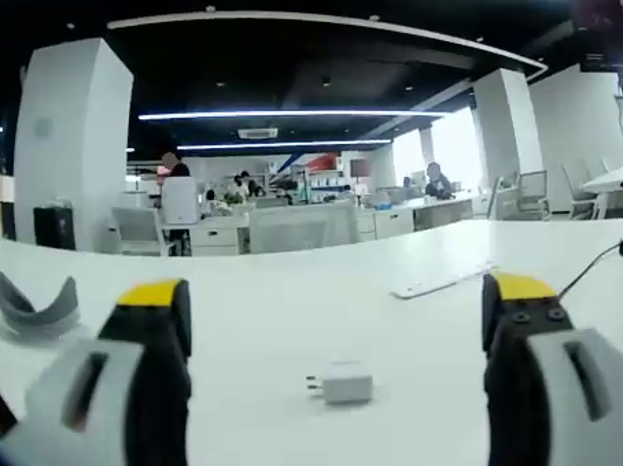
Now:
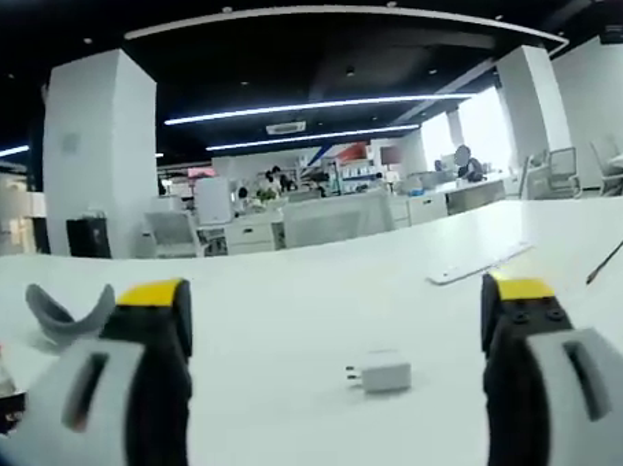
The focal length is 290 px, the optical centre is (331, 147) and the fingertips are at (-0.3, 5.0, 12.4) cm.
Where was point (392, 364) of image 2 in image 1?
[354, 376]
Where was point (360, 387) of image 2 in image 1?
[320, 397]
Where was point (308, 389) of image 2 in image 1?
[268, 397]
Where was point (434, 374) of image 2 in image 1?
[396, 387]
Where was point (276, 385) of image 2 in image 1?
[237, 391]
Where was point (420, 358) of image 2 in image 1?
[383, 370]
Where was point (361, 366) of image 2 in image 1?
[322, 377]
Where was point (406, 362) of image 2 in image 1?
[368, 374]
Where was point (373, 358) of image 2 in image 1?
[338, 369]
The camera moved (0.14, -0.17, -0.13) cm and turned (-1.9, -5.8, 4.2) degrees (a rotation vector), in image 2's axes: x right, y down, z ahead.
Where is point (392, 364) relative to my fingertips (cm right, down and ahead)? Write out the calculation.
Match in image 1: (354, 376)
Lens distortion: too large to triangulate
Depth by eye ≈ 20.8 cm
Right of the camera ≈ 5.7 cm
Down from the camera ≈ 20.2 cm
Offset = (right, down, depth) − fingertips = (5.7, 20.2, 20.8) − (-0.3, 5.0, 12.4) = (6.0, 15.2, 8.4) cm
Between the fingers? no
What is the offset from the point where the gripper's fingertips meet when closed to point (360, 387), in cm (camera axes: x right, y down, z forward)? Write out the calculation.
Match in image 1: (320, 397)
Lens distortion: too large to triangulate
Depth by eye ≈ 21.6 cm
Right of the camera ≈ 2.9 cm
Down from the camera ≈ 24.2 cm
Offset = (right, down, depth) − fingertips = (2.9, 24.2, 21.6) − (-0.3, 5.0, 12.4) = (3.2, 19.2, 9.2) cm
Between the fingers? no
